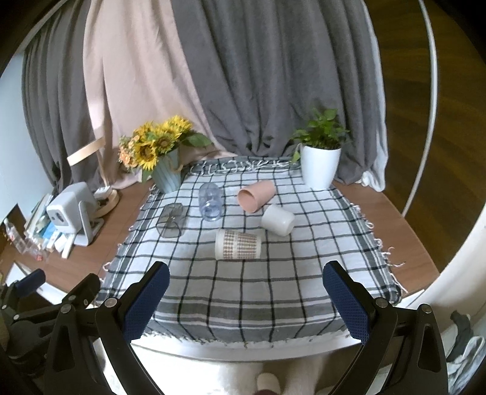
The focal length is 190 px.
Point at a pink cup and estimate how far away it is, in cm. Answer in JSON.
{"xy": [256, 195], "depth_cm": 50.2}
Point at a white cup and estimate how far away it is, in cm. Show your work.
Pixel: (278, 219)
Edges: (263, 213), (293, 227)
Span in pixels = √((293 - 263)² + (227 - 213)²) = 33 px
True span ≈ 7.7 cm
Distance from the camera = focal length × true span / span in pixels = 190 × 7.7 / 33 = 44.3 cm
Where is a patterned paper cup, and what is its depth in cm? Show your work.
Pixel: (237, 245)
Edges: (214, 244), (261, 244)
Span in pixels = 261 - 214 = 47 px
True span ≈ 9.6 cm
Distance from the camera = focal length × true span / span in pixels = 190 × 9.6 / 47 = 38.8 cm
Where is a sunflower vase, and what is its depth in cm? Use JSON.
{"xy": [160, 152], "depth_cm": 50.4}
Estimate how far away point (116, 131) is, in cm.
65.9
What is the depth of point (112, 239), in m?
0.49
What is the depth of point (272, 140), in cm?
66.7
